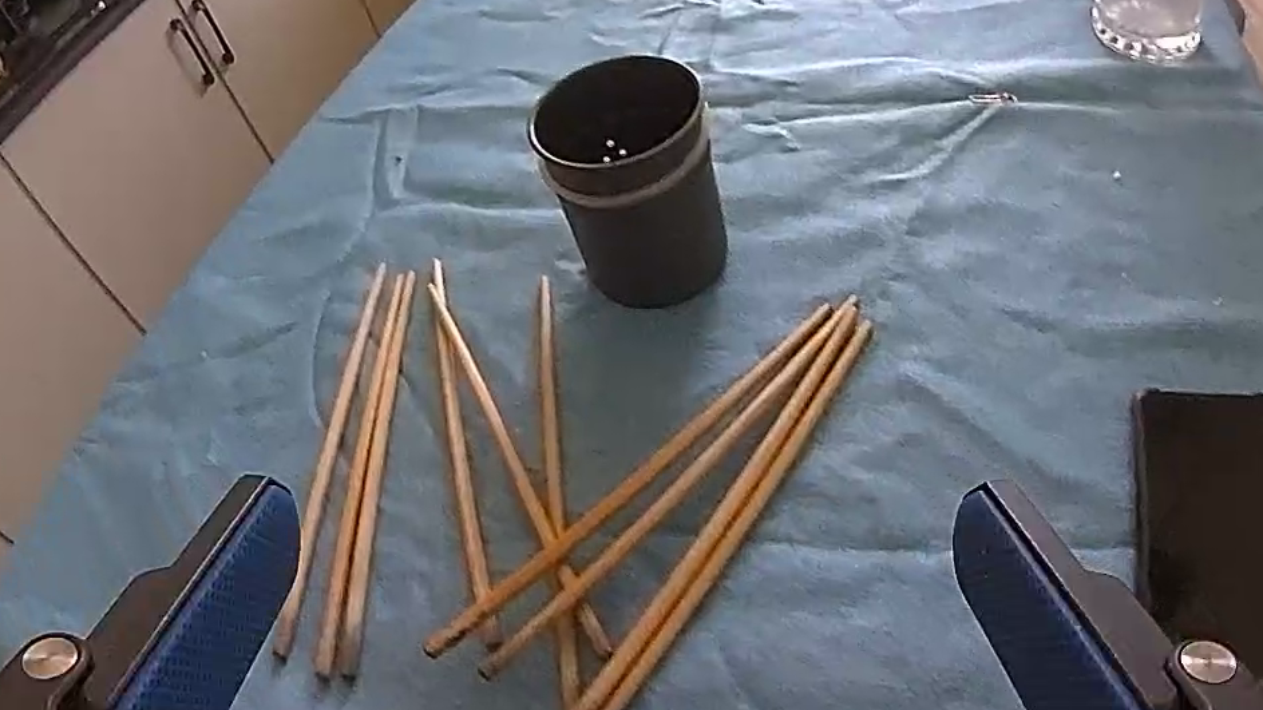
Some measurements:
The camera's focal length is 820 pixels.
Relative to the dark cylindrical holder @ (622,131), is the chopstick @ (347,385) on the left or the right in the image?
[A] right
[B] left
B
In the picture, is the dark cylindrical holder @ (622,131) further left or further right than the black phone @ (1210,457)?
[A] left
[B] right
A
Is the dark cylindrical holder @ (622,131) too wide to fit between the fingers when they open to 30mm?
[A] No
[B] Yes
B
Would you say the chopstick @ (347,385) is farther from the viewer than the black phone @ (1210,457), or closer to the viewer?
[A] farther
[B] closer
A
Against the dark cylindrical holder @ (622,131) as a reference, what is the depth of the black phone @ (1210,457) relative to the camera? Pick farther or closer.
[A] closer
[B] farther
A
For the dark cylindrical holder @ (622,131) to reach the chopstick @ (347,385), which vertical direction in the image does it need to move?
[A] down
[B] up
A
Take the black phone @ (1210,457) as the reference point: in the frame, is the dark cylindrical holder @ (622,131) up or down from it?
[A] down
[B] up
B
